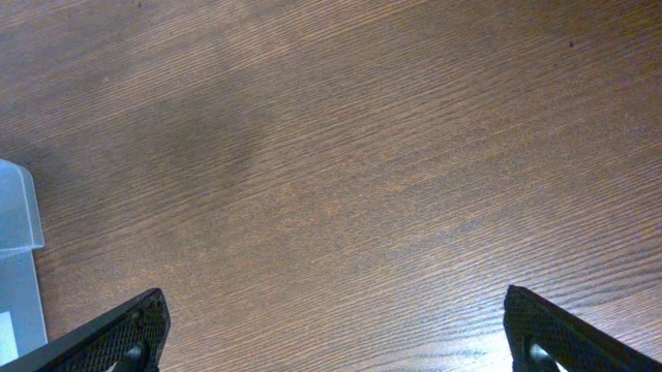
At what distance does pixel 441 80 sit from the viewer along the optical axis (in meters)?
0.273

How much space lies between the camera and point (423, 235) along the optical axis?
0.254 m

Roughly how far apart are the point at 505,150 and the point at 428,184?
66 millimetres

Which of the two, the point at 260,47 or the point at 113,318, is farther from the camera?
the point at 260,47

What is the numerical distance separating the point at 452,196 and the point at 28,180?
0.337m

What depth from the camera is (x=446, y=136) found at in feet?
0.870

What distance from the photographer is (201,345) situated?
0.248 metres

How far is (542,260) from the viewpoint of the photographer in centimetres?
24.8

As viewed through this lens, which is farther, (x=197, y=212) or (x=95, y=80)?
(x=95, y=80)

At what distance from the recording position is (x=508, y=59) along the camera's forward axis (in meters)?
0.274

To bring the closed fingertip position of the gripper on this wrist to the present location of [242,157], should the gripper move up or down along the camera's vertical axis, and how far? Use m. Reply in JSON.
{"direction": "up", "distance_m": 0.057}

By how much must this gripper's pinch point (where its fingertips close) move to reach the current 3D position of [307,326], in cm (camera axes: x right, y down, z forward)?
(-1.5, 7.0, 15.3)

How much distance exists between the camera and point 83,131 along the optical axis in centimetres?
27.9

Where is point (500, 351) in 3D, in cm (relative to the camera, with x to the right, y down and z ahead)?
(12.4, 12.0, 23.9)

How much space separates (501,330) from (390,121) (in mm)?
176

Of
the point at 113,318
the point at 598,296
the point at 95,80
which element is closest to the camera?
the point at 113,318

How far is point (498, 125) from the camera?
26.5 cm

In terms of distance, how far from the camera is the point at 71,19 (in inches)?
11.68

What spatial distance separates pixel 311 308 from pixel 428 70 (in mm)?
210

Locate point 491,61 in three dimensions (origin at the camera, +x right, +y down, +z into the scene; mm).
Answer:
(135, -101, 274)

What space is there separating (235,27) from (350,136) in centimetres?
14.0

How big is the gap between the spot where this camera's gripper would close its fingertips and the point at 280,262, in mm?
166

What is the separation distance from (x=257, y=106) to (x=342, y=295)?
6.46 inches

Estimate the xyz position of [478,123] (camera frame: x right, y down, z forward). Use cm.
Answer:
(12.0, -4.9, 26.6)

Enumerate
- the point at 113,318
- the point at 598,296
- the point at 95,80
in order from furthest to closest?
the point at 95,80, the point at 598,296, the point at 113,318

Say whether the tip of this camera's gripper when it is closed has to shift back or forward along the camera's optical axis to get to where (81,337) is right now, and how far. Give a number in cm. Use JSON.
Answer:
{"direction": "back", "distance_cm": 2.7}

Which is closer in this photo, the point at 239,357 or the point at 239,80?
the point at 239,357
